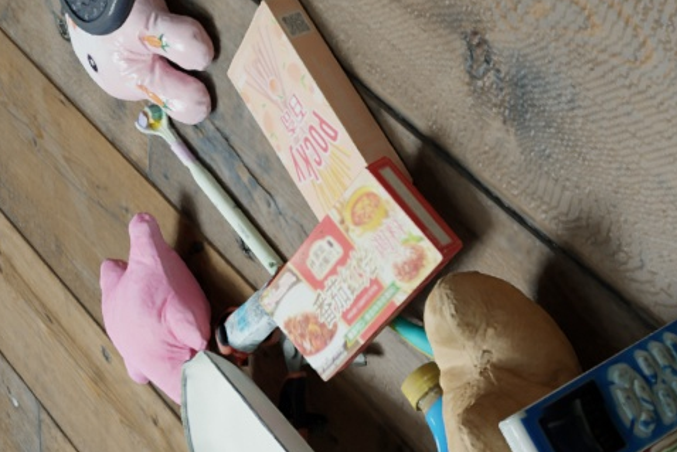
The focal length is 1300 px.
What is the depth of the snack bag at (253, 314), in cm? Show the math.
Edge pixels: (268, 281), (234, 353)
Actual span parallel to the image plane ≈ 6.1 cm
Span in the image = √((268 − 234)² + (353 − 281)²) = 80 px
Distance = focal length × actual span ÷ span in the image = 1300 × 6.1 ÷ 80 = 99.1 cm
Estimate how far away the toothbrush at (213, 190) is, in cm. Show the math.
Edge pixels: (143, 108), (282, 265)
Actual span parallel to the image plane ≈ 16.6 cm
Span in the image = √((282 − 143)² + (265 − 108)²) = 210 px
Distance = focal length × actual span ÷ span in the image = 1300 × 16.6 ÷ 210 = 102.8 cm
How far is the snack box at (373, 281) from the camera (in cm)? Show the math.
Edge pixels: (424, 198), (288, 339)
Actual span parallel to the image plane ≈ 12.7 cm
Span in the image = √((424 − 288)² + (339 − 198)²) = 196 px
Distance = focal length × actual span ÷ span in the image = 1300 × 12.7 ÷ 196 = 84.2 cm
